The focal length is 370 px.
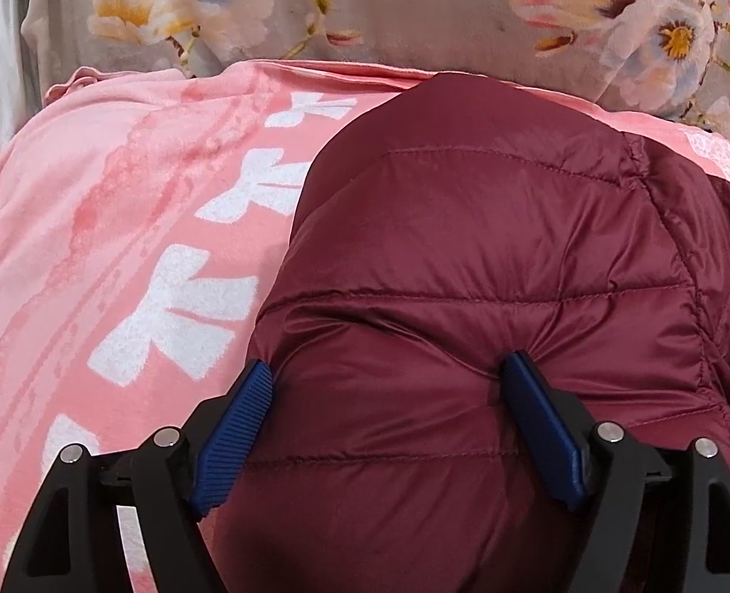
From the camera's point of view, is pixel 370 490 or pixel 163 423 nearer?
pixel 370 490

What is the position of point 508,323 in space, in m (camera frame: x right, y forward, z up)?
(0.045, 0.111, -0.009)

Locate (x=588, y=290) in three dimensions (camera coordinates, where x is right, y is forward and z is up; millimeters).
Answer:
(78, 112, 0)

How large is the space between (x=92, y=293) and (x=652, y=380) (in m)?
0.336

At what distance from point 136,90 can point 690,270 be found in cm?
54.8

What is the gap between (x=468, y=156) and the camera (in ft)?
0.423

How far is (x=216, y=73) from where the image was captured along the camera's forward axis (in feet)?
1.416

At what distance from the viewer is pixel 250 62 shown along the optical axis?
41.2 centimetres

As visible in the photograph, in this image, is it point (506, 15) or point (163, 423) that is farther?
point (506, 15)

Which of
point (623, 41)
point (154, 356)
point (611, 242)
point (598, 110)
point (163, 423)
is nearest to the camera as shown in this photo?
point (611, 242)

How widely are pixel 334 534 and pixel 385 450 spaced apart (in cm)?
2.7

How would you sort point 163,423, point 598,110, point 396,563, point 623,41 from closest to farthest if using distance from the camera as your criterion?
point 396,563
point 163,423
point 623,41
point 598,110

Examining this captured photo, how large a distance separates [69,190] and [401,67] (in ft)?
1.363

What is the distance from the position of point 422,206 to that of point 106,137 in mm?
361

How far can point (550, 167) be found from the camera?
0.129 meters

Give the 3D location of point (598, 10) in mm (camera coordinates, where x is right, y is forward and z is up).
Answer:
(271, 268, 328)

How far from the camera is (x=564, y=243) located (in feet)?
0.383

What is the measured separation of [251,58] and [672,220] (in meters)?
0.512

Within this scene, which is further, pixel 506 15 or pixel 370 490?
pixel 506 15

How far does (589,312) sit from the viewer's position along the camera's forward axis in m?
0.109

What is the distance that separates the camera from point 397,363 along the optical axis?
10.5 cm

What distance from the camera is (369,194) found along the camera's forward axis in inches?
5.05

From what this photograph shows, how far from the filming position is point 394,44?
14.91 inches
